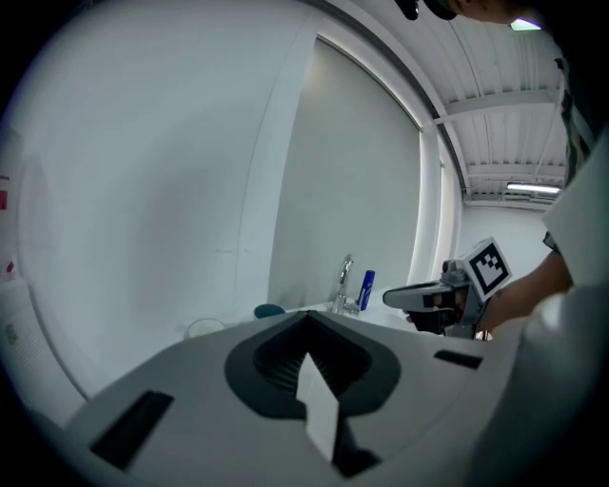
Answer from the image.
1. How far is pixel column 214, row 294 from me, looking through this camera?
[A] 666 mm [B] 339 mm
B
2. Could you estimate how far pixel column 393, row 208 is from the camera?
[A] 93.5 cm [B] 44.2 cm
A
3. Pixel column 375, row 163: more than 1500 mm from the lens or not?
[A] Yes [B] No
B
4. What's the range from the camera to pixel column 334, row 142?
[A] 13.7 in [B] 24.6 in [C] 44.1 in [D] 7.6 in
B
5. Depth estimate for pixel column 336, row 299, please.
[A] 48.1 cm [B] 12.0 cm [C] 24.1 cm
A
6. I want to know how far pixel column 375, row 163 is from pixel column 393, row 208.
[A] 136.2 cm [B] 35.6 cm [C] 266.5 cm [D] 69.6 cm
B
